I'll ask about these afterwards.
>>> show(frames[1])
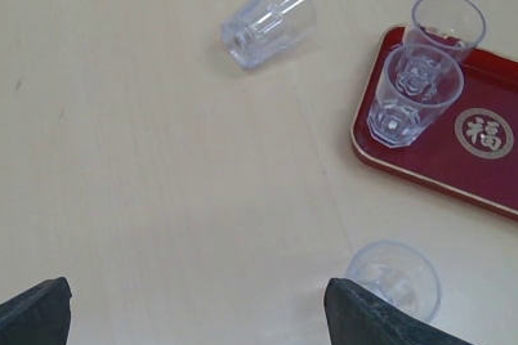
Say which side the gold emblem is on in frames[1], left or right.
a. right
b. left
a
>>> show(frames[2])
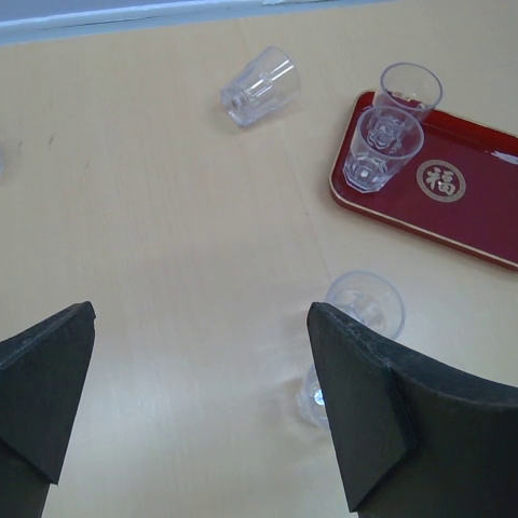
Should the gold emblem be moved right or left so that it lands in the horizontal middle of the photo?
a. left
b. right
a
